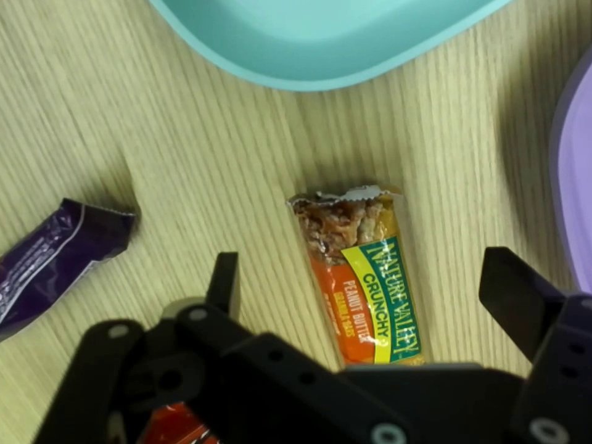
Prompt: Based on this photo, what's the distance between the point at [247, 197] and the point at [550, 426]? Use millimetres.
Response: 164

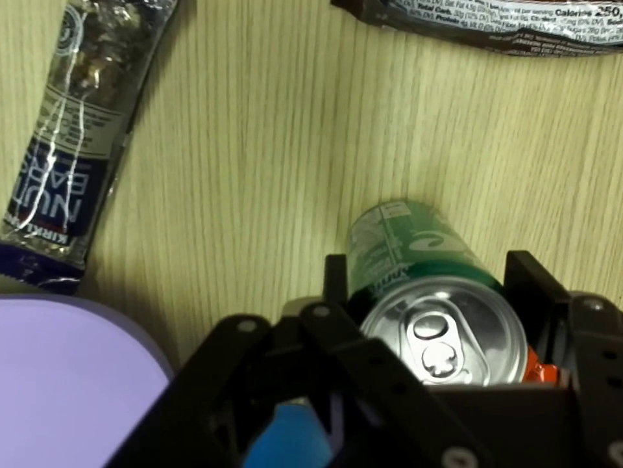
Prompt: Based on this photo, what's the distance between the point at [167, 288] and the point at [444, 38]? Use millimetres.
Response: 182

